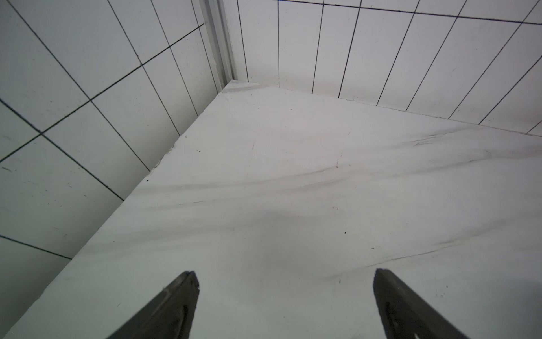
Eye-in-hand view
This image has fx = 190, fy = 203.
i need the depth for the surface at [418, 60] Answer: ~291 mm.
Guess how far the surface at [126, 61] is from the lens. Answer: ~266 mm.
Say the depth of the surface at [252, 234]. Answer: ~216 mm.
between the surface at [180, 203] and the surface at [407, 254] which is further from camera Answer: The surface at [180, 203].
